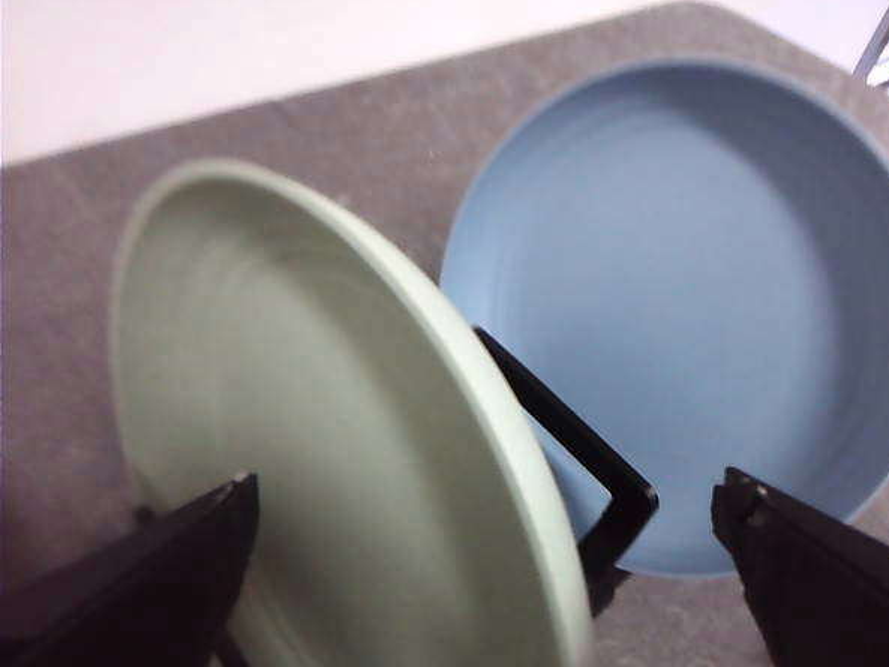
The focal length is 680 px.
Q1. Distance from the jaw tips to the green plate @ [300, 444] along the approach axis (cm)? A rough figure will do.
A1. 8 cm

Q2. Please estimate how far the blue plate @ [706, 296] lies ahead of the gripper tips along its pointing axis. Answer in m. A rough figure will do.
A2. 0.15 m

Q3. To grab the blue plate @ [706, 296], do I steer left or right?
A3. Right

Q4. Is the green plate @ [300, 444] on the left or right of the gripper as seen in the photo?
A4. Left

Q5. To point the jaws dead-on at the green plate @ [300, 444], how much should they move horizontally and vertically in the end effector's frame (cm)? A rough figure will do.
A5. 6 cm to the left / 3 cm down

